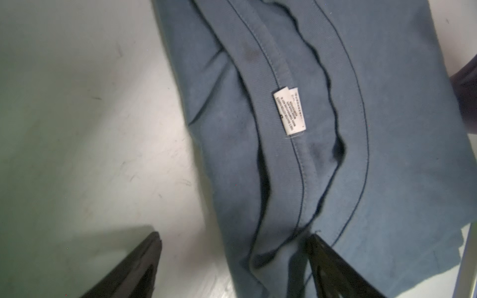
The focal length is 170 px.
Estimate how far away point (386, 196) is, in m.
0.115
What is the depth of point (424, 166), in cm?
12.6
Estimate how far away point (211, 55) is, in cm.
10.2
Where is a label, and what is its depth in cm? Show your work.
Location: (287, 97)
Endpoints: (279, 113), (301, 106)
Span in pixels = sqrt((301 - 279)**2 + (113 - 106)**2) = 23 px
Actual span ~ 1.4 cm
Depth = focal length * actual span / span in pixels = 170 * 1.4 / 23 = 10.3 cm
